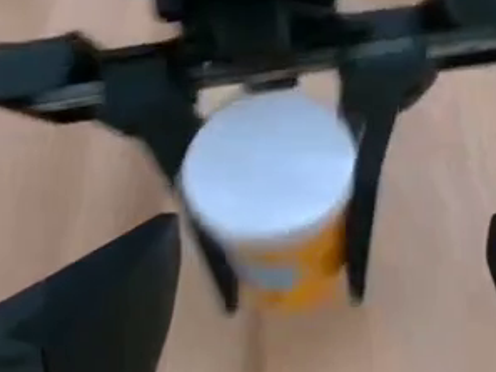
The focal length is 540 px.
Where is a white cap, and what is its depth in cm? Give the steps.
Position in the image: (266, 180)
Endpoints: (182, 168), (353, 168)
Size in pixels = 353 − 182 = 171 px
True size ≈ 4.4 cm
Depth = focal length × true size / size in pixels = 540 × 4.4 / 171 = 13.9 cm
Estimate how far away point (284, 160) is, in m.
0.139
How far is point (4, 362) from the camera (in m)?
0.051
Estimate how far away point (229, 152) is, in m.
0.140
